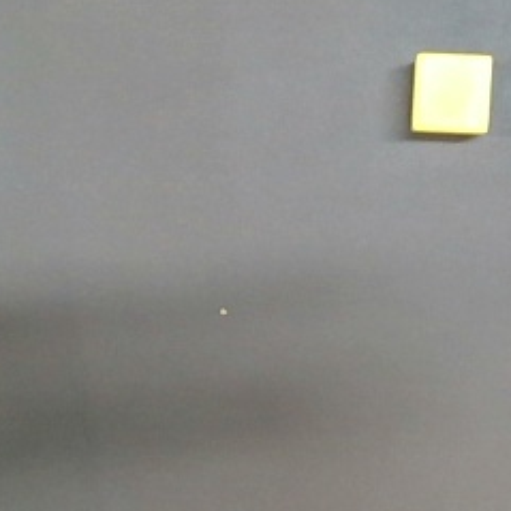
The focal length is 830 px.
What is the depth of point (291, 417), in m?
0.618
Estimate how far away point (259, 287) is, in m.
0.602
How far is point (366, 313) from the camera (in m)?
0.603
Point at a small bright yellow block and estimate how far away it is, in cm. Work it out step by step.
Position in the image: (450, 82)
Edges: (451, 54), (451, 133)
Apparent span = 133 - 54 = 79 px
Actual span ≈ 5.0 cm
Depth = focal length × actual span / apparent span = 830 × 5.0 / 79 = 52.5 cm
